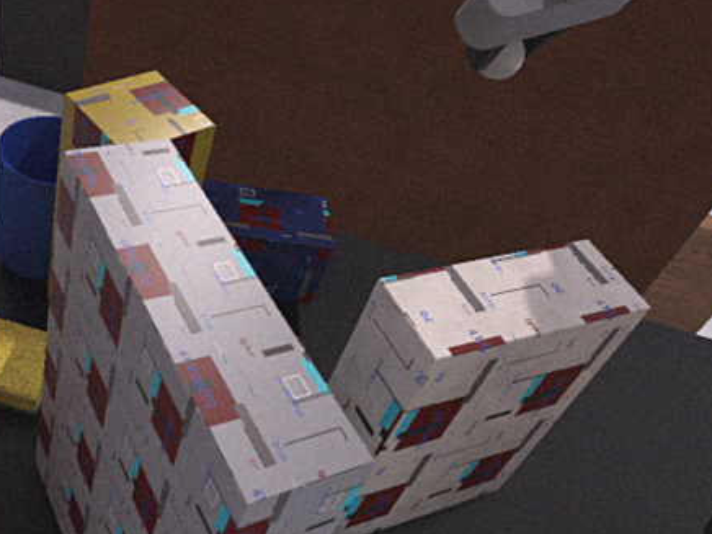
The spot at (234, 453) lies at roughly thirty-one centimetres from the camera.
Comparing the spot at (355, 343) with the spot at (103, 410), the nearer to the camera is the spot at (103, 410).
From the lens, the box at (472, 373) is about forty-nine centimetres away.
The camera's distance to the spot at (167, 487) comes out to thirty-six centimetres.
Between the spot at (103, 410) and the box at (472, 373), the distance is twenty-one centimetres.
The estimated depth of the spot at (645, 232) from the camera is one hundred seven centimetres.
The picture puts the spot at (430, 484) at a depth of sixty centimetres.
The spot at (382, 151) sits one hundred two centimetres from the camera.
